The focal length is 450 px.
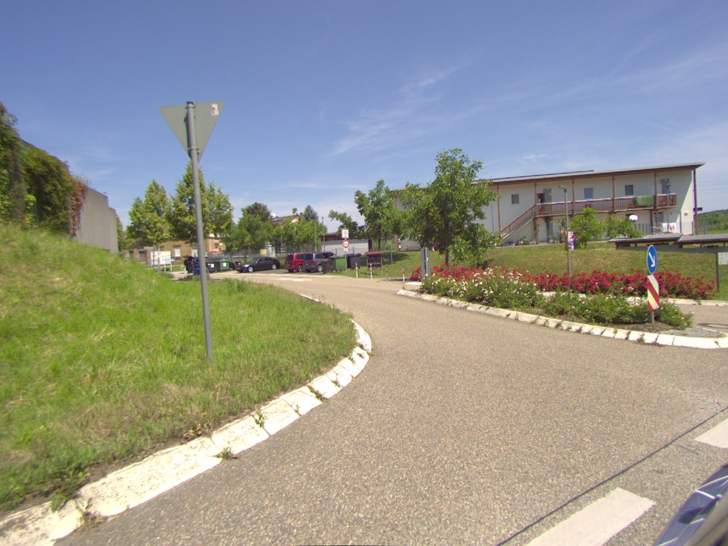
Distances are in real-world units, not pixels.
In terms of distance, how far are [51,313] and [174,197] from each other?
75.1 ft

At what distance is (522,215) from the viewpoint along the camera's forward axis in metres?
47.6

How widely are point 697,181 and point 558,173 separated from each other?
12367mm

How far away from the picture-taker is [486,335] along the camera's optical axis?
362 inches

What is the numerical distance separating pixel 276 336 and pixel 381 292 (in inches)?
487

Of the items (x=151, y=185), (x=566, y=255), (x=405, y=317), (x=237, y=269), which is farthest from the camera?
(x=237, y=269)

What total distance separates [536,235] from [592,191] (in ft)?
22.6

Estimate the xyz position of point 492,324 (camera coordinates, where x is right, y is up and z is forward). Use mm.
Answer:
(2992, -1165, 10726)

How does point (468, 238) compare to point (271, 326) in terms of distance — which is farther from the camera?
point (468, 238)

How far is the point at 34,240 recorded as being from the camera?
11.1m

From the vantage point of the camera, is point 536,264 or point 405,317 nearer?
point 405,317

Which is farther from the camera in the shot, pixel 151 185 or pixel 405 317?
pixel 151 185

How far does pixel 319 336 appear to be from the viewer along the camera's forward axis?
7.31 m

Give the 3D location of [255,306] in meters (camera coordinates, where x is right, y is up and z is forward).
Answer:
(-2.86, -0.85, 11.83)

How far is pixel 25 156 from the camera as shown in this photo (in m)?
13.5

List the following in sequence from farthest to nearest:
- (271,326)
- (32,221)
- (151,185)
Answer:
(151,185) > (32,221) > (271,326)

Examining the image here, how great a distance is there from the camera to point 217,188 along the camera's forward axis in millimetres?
29601

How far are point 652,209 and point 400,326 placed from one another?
45593 mm

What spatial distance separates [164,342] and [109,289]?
5142 mm

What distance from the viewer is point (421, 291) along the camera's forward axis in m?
17.5

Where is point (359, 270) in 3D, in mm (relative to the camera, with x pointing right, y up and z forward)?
(-351, 221, 35116)

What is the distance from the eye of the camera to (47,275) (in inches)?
381

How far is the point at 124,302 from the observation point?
10304 mm
